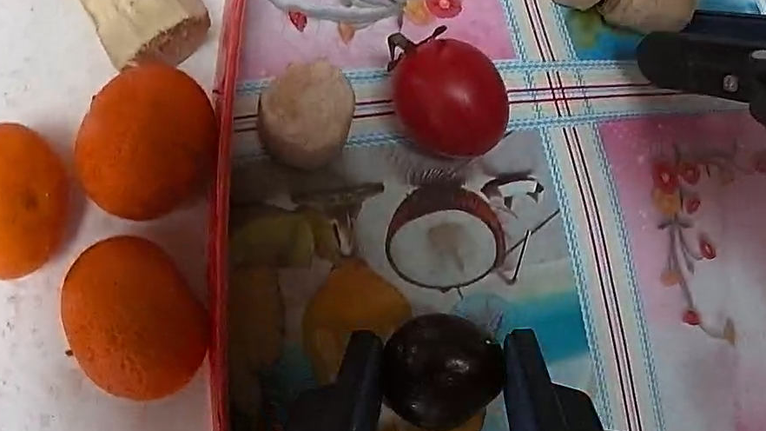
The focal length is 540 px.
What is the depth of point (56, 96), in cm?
11.9
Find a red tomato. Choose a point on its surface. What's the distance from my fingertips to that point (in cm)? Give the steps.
Where the fingertips would meet: at (439, 346), depth ≈ 13.1 cm
Red tomato: at (445, 85), depth ≈ 13.1 cm
Ahead = object depth − fingertip depth = 13.1 − 13.1 = 0.0 cm
Right of the fingertips ≈ 0.2 cm
Down from the fingertips ≈ -6.5 cm
Straight-line distance = √(ahead² + right² + down²) = √(0.0² + 0.2² + (-6.5)²) = 6.5 cm
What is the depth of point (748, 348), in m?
0.168
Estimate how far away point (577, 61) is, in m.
0.176
